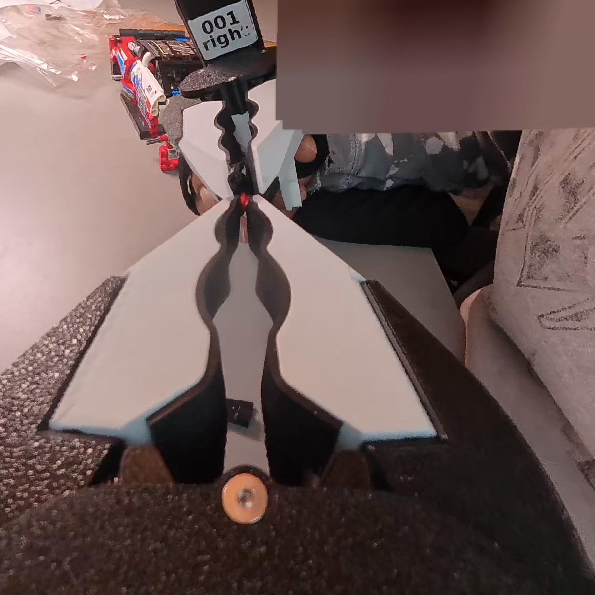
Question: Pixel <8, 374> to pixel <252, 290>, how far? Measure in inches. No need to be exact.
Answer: 9 in

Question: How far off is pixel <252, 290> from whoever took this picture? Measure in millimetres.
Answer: 294 mm

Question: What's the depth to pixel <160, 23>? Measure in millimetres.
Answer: 497 mm

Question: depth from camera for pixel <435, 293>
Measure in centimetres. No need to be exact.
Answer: 34 cm

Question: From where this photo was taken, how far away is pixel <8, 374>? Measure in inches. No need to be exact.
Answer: 3 in

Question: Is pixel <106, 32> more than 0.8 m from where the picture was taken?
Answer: no

